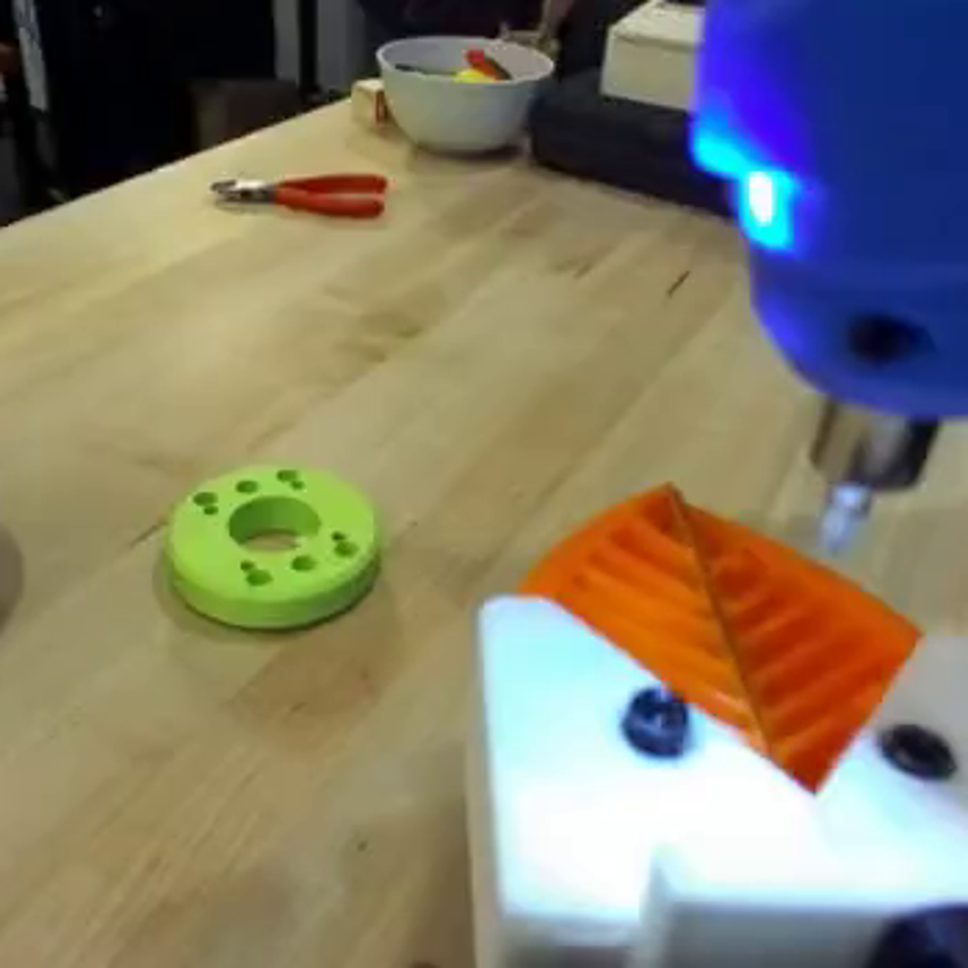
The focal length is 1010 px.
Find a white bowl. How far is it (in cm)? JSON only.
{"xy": [454, 114], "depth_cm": 82.4}
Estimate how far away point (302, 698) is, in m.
0.370
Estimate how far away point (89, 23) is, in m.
2.140
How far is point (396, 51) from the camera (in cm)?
88.0
